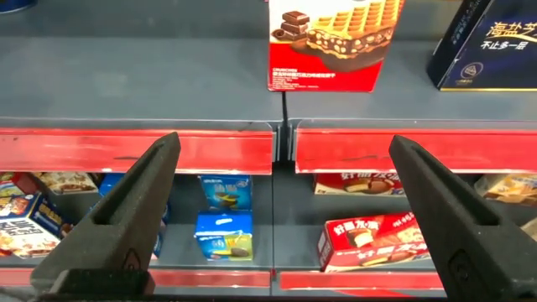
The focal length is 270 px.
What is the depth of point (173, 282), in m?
0.52
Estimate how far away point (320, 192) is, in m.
0.60
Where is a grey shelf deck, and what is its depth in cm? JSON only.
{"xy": [159, 67], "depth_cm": 25.8}
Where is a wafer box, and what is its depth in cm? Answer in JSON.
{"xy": [331, 34], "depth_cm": 19.9}
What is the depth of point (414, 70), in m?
0.26
